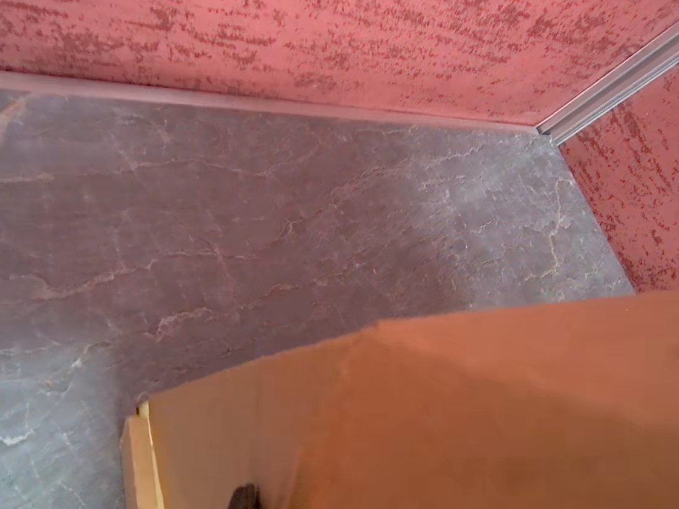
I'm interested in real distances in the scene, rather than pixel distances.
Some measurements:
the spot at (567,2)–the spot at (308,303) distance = 387 millimetres
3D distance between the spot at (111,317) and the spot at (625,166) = 711 millimetres
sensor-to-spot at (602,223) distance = 703 millimetres
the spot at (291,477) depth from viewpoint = 76 millimetres
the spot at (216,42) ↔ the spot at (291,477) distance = 325 millimetres
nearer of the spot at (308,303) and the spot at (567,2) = the spot at (308,303)
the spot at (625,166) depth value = 675 millimetres
